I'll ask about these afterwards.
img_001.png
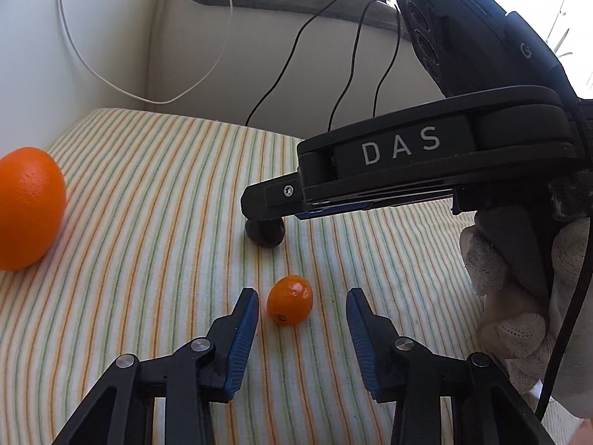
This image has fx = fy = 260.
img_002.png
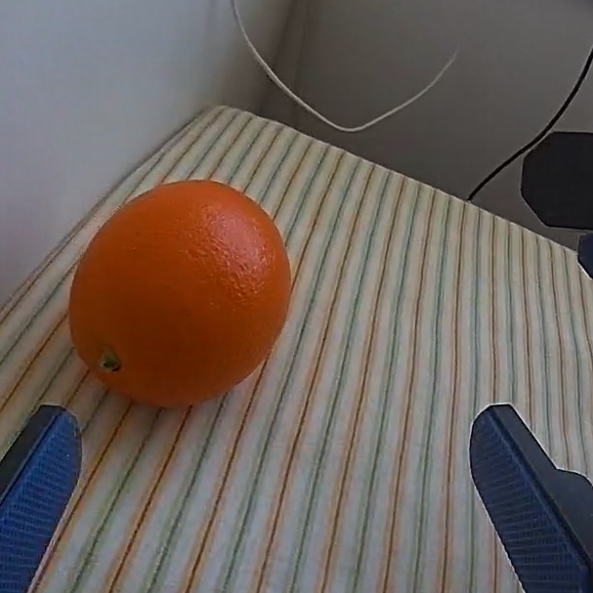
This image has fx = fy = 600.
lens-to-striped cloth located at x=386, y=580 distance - 15.4cm
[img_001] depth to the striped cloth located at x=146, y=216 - 14.6cm
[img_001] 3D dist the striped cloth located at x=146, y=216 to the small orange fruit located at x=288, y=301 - 10.5cm
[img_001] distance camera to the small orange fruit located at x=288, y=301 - 12.7cm
